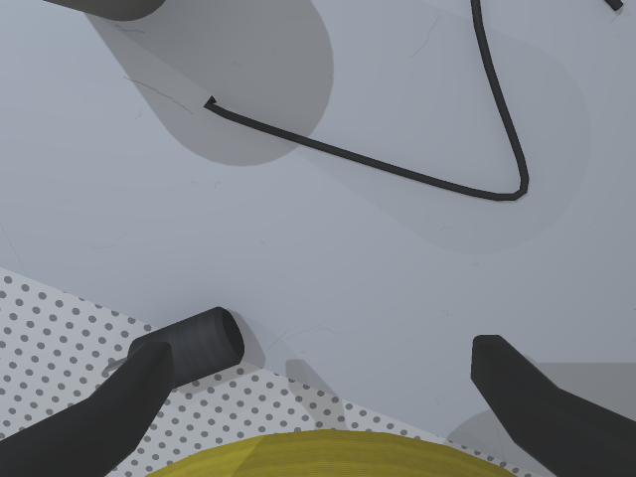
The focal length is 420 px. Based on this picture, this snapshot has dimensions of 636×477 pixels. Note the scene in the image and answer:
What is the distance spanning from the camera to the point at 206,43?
0.175 meters

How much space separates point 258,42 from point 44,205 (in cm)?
12.1

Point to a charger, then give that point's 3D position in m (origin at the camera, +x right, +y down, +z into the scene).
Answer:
[197,345], at (-0.053, 0.047, 0.184)

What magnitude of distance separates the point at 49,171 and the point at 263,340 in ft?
0.411

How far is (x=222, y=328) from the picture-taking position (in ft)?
0.607

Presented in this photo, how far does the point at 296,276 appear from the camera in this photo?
0.661ft

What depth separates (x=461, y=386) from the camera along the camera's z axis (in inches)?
8.57

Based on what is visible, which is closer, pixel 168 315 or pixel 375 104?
pixel 375 104

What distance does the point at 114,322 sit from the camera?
207 mm

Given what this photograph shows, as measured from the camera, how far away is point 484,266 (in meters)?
0.202

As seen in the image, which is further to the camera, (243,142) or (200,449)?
(200,449)

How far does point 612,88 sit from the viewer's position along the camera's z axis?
7.21 inches

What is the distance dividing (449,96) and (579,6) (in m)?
0.063

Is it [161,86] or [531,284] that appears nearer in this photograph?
[161,86]

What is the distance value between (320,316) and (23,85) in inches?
6.54

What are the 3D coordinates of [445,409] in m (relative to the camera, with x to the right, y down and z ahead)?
(0.068, 0.091, 0.221)

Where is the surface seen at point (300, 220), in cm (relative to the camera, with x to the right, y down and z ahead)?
(-0.8, -0.9, 19.5)

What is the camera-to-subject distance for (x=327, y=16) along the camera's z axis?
0.570ft
